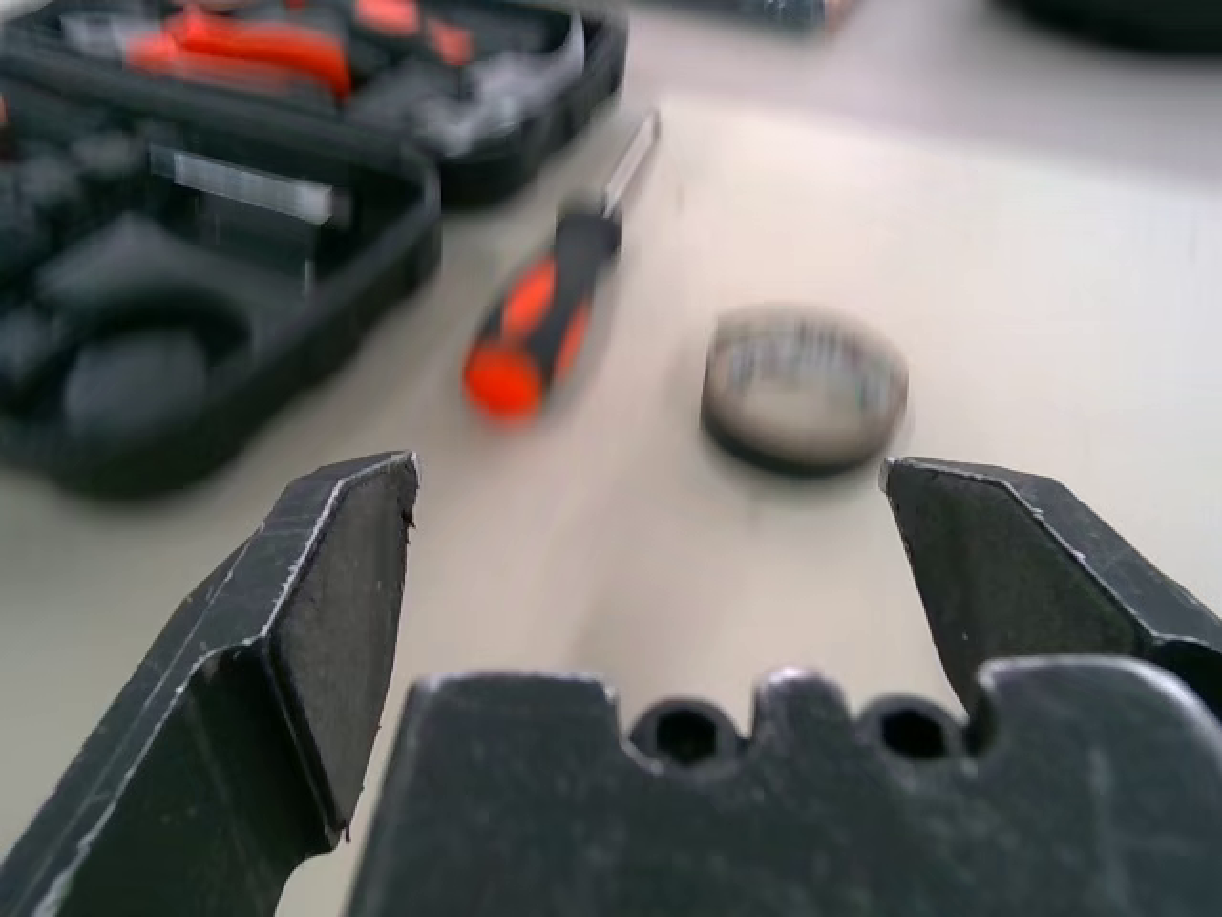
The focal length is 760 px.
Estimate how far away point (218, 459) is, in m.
0.18
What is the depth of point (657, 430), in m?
0.20
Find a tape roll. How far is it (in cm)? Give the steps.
Pixel: (802, 386)
Edge pixels: (705, 379), (906, 404)
Size in pixels = sqrt((906 - 705)^2 + (404 - 379)^2) = 203 px
Physical size ≈ 4.9 cm
Distance = focal length * physical size / size in pixels = 760 * 4.9 / 203 = 18.3 cm
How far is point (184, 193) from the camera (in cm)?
24.0
